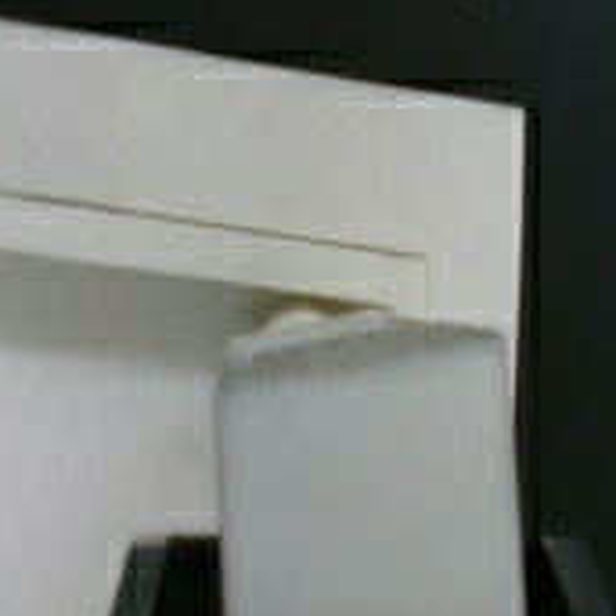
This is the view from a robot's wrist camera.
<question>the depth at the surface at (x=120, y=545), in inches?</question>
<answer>The depth is 6in.</answer>
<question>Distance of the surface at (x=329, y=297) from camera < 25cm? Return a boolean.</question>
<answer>True</answer>
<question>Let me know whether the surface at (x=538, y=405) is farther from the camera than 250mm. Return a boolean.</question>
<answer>False</answer>
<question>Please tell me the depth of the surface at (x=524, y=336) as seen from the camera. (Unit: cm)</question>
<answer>The depth is 15cm.</answer>
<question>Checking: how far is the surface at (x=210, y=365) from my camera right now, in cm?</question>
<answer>The depth is 15cm.</answer>
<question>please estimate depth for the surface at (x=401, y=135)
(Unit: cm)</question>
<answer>12cm or so.</answer>
